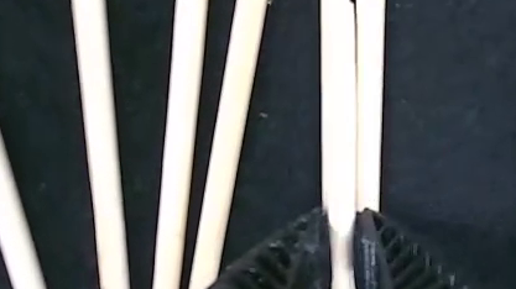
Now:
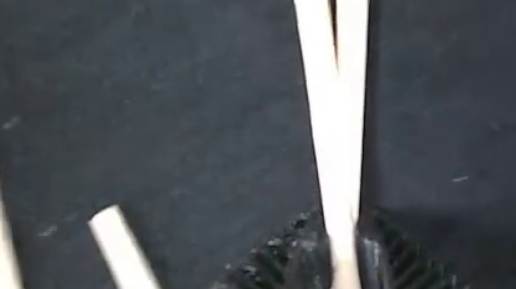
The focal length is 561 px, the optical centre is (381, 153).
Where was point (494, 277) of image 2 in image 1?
out of view
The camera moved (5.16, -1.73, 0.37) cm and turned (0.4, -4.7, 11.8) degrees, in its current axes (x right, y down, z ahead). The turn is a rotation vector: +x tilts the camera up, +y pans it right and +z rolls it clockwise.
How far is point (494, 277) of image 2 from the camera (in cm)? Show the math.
Match in image 1: out of view, so can't triangulate
Estimated depth ≈ 13.2 cm
